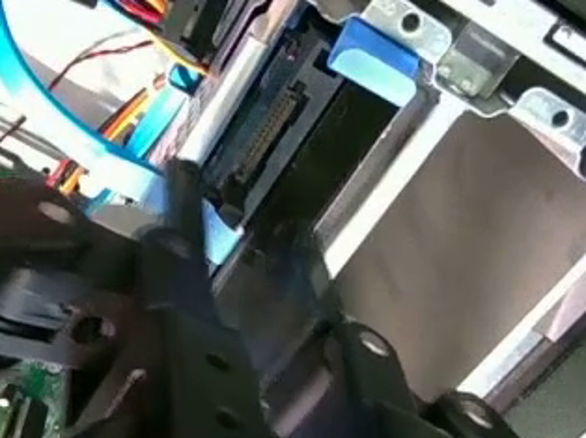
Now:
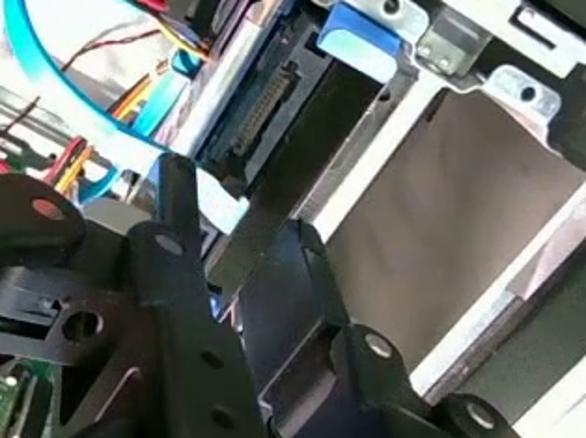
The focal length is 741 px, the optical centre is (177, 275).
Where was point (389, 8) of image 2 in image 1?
[407, 25]
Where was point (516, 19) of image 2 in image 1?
[550, 39]
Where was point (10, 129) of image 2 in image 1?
[1, 142]
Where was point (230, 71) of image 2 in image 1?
[232, 92]
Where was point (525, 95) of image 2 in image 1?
[556, 120]
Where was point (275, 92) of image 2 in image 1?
[280, 114]
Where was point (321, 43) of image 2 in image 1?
[332, 63]
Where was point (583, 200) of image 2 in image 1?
out of view
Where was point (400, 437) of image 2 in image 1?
on the gripper
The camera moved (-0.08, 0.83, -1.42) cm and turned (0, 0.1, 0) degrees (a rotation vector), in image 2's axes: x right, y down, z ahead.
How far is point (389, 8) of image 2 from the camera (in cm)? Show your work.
In image 1: (407, 25)
Lens distortion: small
Without the rotation = (407, 25) rotated by (0, -0.1, 0) degrees = (406, 25)
Disparity in x = 406 − 389 = 17 px
Pixels from centre = 406 − 177 = 229 px
Depth = (focal length × move right − pixels from centre × move ahead) / disparity = (741 × (-0.08) − 229 × (-1.42)) / 17 = (-59.28 − (-325.18)) / 17 = 265.9 / 17 = 15.6 cm
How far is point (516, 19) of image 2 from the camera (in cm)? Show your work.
In image 1: (550, 39)
Lens distortion: small
Without the rotation = (550, 39) rotated by (0, -0.1, 0) degrees = (548, 39)
Disparity in x = 548 − 516 = 32 px
Pixels from centre = 548 − 177 = 371 px
Depth = (focal length × move right − pixels from centre × move ahead) / disparity = (741 × (-0.08) − 371 × (-1.42)) / 32 = (-59.28 − (-526.82)) / 32 = 467.54 / 32 = 14.6 cm
